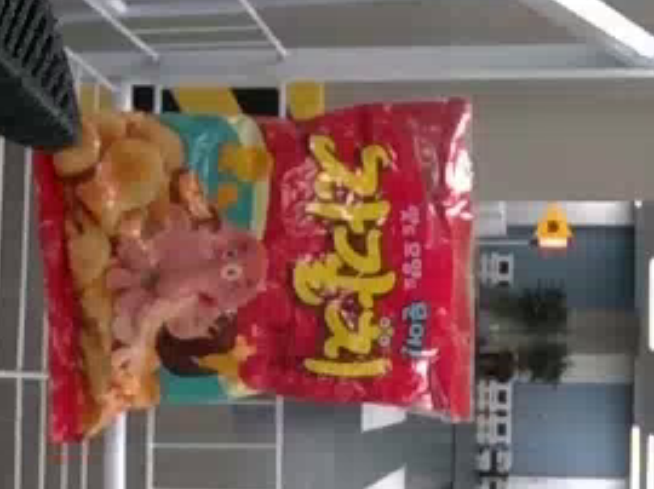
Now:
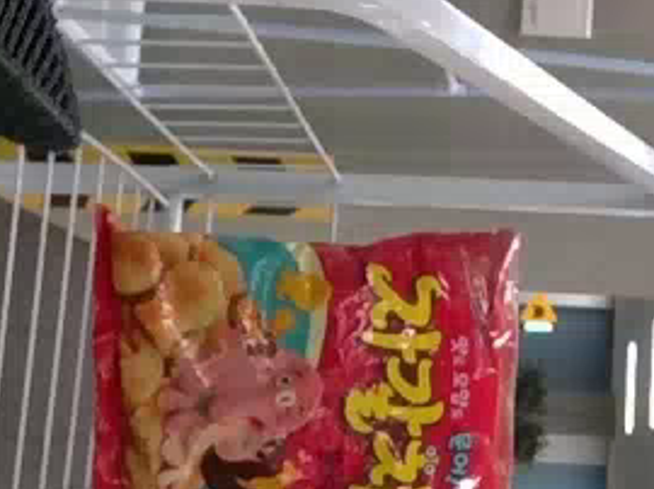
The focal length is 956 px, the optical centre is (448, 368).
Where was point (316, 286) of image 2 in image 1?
[258, 159]
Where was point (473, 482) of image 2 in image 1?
[431, 354]
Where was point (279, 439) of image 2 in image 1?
[230, 314]
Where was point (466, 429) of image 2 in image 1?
[420, 299]
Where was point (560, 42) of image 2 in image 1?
out of view
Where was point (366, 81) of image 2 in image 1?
out of view
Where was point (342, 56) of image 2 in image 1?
out of view
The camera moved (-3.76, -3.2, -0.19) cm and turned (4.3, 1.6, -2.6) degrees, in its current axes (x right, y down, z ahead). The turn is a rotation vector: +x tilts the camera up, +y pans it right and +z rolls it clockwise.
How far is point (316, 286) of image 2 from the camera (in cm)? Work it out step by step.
Match in image 1: (258, 159)
Lens distortion: small
Corrected for the turn = (258, 159) rotated by (-4.3, -1.6, 2.6) degrees = (241, 223)
Shift in x = 241 - 316 = -75 px
Pixels from centre = 241 - 448 = -207 px
Depth = (focal length * move right - pixels from centre * move ahead) / shift = (956 * (-3.76) - (-207) * (-0.19)) / (-75) = (-3594.56 - 39.33) / (-75) = -3633.89 / (-75) = 48.5 cm
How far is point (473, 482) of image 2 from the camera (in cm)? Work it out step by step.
Match in image 1: (431, 354)
Lens distortion: small
Corrected for the turn = (431, 354) rotated by (-4.3, -1.6, 2.6) degrees = (403, 424)
Shift in x = 403 - 473 = -70 px
Pixels from centre = 403 - 448 = -45 px
Depth = (focal length * move right - pixels from centre * move ahead) / shift = (956 * (-3.76) - (-45) * (-0.19)) / (-70) = (-3594.56 - 8.55) / (-70) = -3603.11 / (-70) = 51.5 cm
